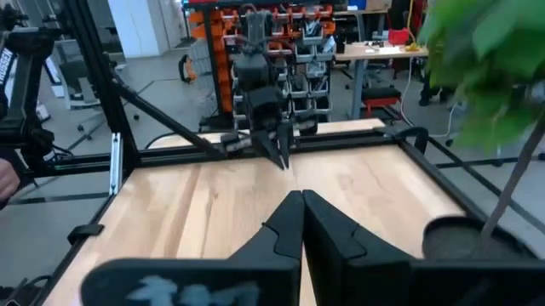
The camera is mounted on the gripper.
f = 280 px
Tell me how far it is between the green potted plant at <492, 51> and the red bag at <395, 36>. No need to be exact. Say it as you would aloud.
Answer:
Two thousand six hundred twenty-four millimetres
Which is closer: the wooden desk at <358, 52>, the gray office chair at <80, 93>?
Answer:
The wooden desk
